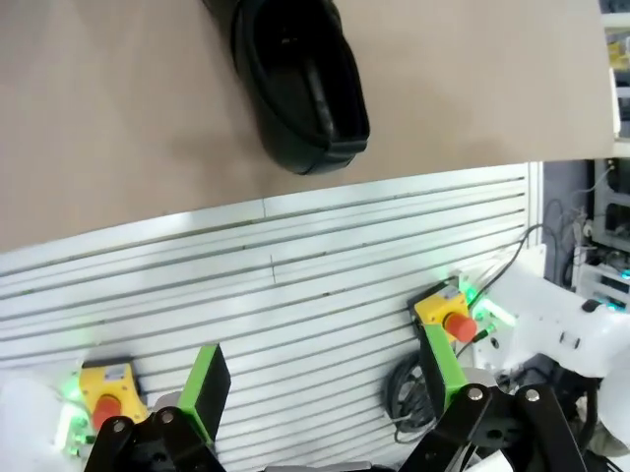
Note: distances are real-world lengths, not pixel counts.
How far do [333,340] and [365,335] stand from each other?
2.12 inches

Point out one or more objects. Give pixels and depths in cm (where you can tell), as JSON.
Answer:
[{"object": "slatted metal panel", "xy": [295, 285], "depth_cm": 47.5}, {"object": "shoe", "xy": [299, 85]}]

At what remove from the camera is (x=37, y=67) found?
0.657 ft

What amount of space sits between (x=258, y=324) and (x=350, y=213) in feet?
0.642

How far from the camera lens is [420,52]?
1.008 feet

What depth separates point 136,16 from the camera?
0.220 meters

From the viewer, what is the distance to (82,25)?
20.5 centimetres

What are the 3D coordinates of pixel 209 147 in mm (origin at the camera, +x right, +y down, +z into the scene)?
(-86, -75, 270)

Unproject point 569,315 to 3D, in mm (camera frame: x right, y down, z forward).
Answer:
(373, 109, 429)

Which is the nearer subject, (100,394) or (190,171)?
(190,171)

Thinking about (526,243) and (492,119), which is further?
(526,243)

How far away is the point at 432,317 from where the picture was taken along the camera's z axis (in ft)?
1.638

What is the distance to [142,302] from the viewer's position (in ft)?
1.351

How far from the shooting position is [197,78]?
25.2 cm

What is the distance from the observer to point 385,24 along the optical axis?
28.8 cm

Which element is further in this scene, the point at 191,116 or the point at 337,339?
the point at 337,339

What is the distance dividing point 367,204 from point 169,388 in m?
0.384

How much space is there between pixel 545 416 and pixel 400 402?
0.541 m
